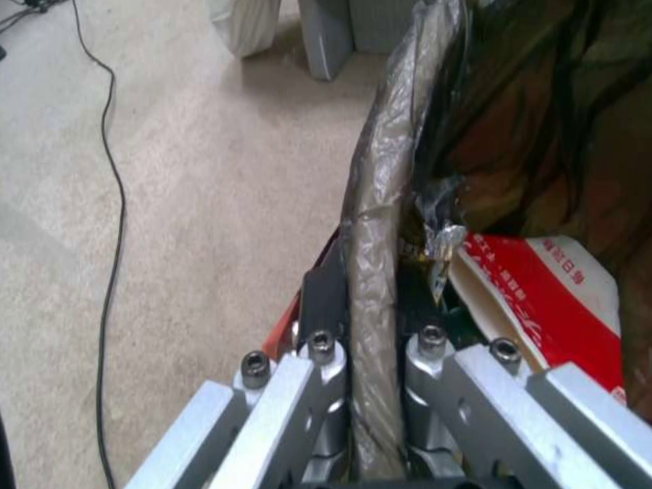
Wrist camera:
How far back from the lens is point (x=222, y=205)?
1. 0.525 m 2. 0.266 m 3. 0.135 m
1. 0.525 m

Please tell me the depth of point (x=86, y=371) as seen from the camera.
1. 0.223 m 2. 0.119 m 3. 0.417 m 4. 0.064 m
3. 0.417 m

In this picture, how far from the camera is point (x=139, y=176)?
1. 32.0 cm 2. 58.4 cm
2. 58.4 cm

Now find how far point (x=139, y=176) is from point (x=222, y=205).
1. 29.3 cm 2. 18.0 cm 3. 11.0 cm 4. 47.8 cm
2. 18.0 cm

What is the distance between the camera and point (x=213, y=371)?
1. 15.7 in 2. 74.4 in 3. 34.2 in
1. 15.7 in

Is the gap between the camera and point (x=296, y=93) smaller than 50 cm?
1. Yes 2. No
2. No

